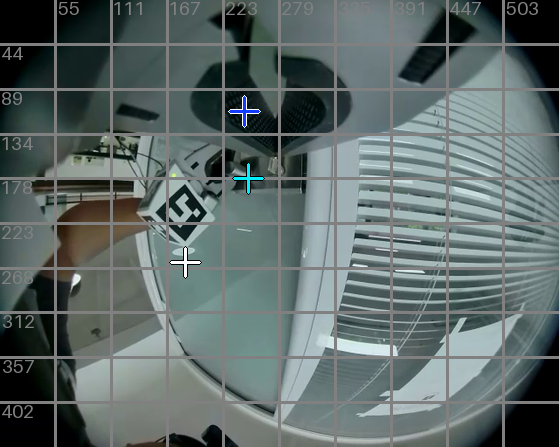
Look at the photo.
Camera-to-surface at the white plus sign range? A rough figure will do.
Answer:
17 inches
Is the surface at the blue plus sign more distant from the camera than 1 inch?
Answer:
yes
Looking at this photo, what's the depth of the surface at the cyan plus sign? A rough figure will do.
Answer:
10 inches
